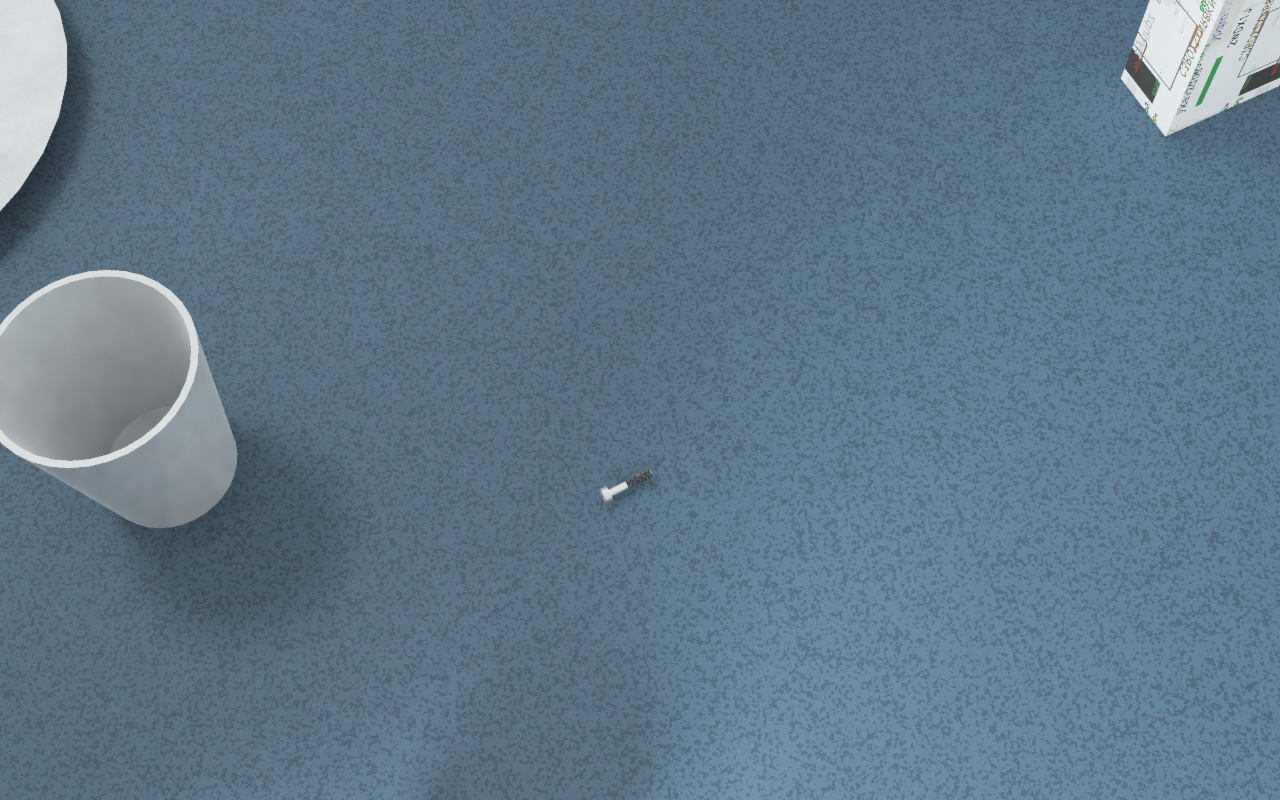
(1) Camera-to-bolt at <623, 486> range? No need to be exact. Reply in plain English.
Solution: Estimated at 27 inches.
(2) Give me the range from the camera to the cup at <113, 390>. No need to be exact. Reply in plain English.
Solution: Roughly 27 inches.
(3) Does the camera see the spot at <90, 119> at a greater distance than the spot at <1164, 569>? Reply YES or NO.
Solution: YES.
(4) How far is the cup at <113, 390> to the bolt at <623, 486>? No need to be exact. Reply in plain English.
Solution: About 9 inches, straight-line.
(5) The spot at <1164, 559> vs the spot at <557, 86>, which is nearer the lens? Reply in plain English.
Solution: The spot at <1164, 559> sits closer.
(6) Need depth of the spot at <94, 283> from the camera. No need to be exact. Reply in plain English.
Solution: I'd say 25 inches.
